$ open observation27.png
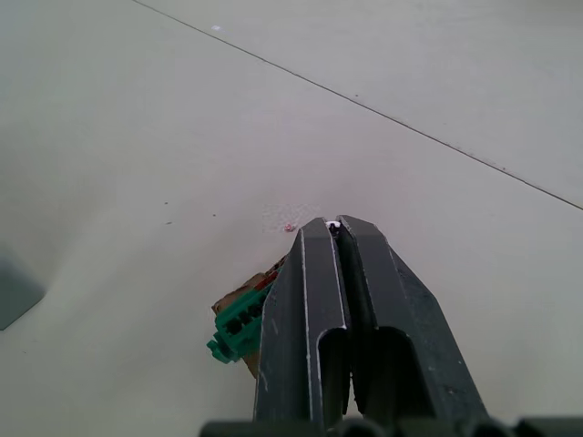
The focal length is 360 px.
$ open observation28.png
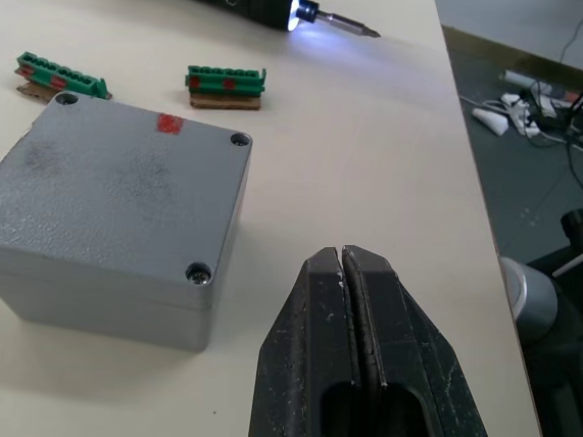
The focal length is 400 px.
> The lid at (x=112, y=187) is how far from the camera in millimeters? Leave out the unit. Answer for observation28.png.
120
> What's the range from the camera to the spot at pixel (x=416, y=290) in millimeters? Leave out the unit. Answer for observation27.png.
67
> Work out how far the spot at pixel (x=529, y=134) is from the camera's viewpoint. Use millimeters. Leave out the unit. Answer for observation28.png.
1356
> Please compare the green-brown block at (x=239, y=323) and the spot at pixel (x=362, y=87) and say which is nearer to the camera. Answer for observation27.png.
green-brown block at (x=239, y=323)
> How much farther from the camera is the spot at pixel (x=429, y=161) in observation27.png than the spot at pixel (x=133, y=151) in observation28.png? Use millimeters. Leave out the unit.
48
